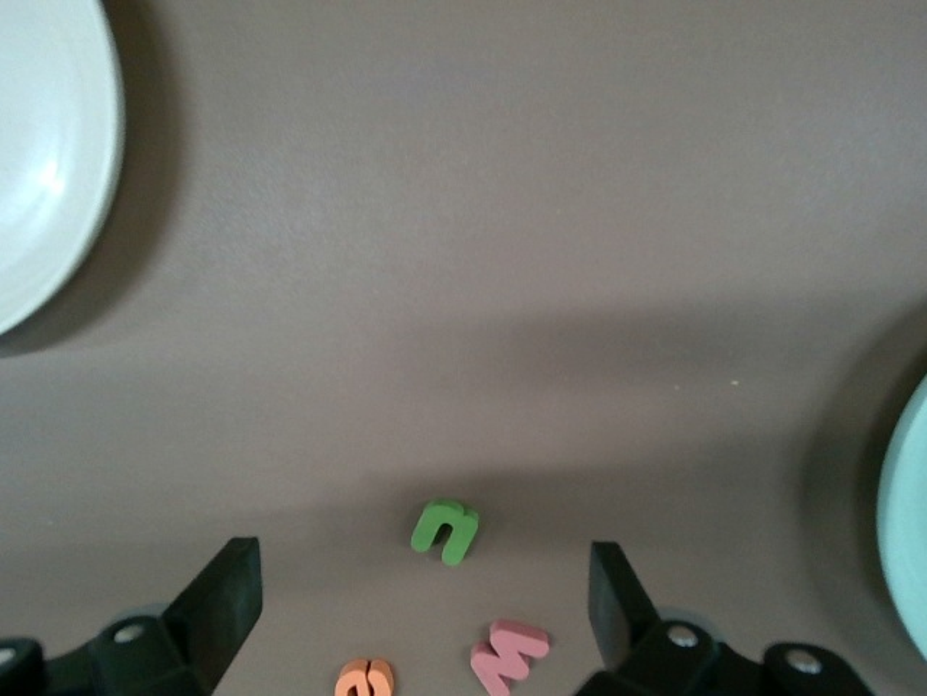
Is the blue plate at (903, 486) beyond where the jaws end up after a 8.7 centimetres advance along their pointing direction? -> no
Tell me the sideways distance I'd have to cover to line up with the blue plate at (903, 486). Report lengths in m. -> Best guess: 0.172 metres to the right.
